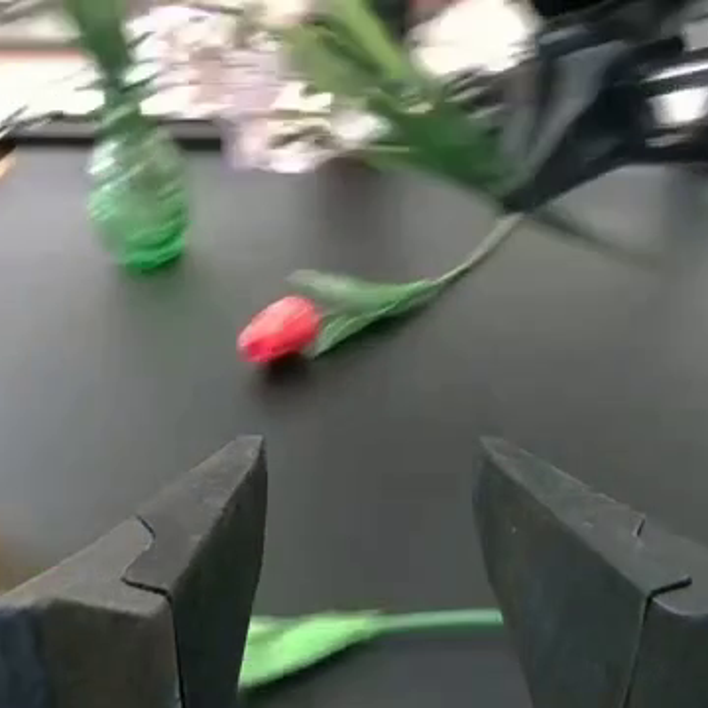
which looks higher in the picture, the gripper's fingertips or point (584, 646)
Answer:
the gripper's fingertips
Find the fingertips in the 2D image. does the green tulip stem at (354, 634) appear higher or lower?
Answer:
lower
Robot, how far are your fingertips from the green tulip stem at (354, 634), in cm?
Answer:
16.6
